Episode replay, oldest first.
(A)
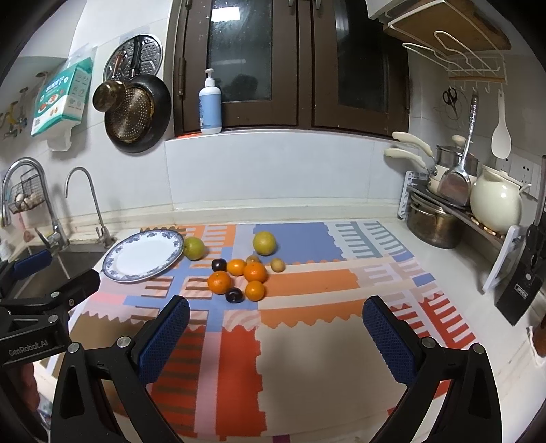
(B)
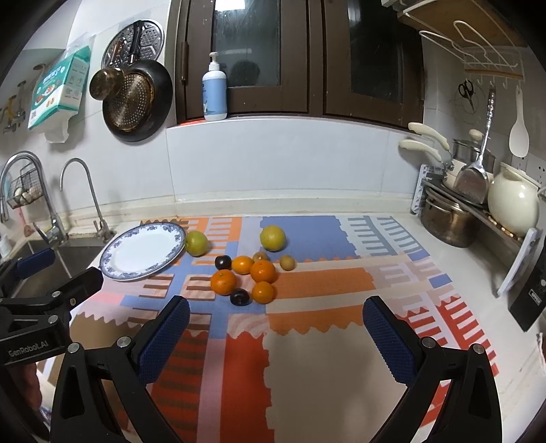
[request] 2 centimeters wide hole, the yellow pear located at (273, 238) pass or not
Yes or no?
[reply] no
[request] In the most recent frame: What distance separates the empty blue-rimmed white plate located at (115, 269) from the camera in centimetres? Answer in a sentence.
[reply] It's roughly 33.4 centimeters from the lens.
